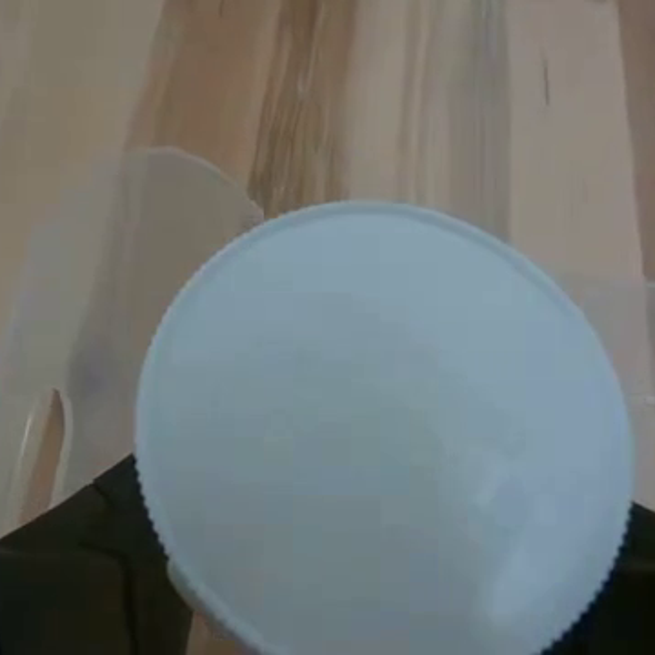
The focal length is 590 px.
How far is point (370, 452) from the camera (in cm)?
5.8
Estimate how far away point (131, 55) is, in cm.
20.9
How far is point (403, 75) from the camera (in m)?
0.21
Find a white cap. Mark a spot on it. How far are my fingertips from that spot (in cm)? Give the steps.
Where the fingertips would meet: at (322, 430), depth ≈ 10.9 cm
White cap: at (382, 419), depth ≈ 5.9 cm
Ahead = object depth - fingertip depth = 5.9 - 10.9 = -5.0 cm
Right of the fingertips ≈ 0.1 cm
Down from the fingertips ≈ -1.0 cm
Straight-line distance = √(ahead² + right² + down²) = √((-5.0)² + 0.1² + (-1.0)²) = 5.1 cm
